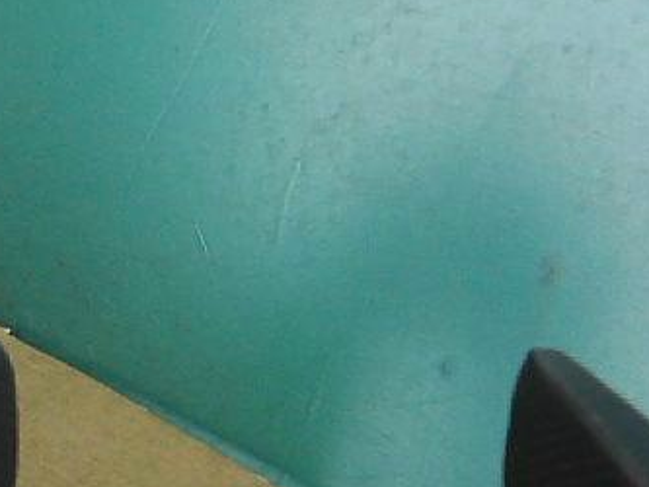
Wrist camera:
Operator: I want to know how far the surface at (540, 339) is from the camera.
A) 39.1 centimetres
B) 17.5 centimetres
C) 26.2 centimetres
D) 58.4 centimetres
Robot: C
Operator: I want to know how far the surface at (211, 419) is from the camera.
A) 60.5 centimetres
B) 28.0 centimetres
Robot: B
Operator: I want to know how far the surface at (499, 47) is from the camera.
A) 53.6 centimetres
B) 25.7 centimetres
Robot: B
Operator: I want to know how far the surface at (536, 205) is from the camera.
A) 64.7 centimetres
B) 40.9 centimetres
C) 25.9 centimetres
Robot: C
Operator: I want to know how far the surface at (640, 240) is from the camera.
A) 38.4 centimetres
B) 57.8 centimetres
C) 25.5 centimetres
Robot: C
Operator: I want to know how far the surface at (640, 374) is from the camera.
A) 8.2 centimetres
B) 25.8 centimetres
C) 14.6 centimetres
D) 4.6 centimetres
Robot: B
